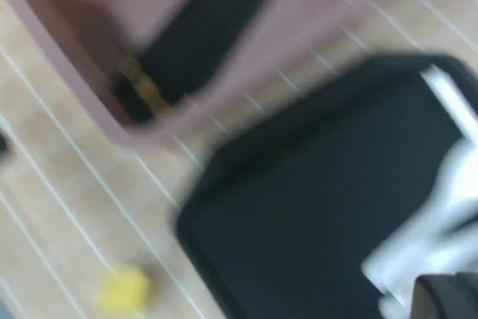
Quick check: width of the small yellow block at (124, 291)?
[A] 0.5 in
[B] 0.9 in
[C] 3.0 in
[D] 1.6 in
D
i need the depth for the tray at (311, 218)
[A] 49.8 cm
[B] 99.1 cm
A
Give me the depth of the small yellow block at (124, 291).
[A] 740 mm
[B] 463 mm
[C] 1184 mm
B
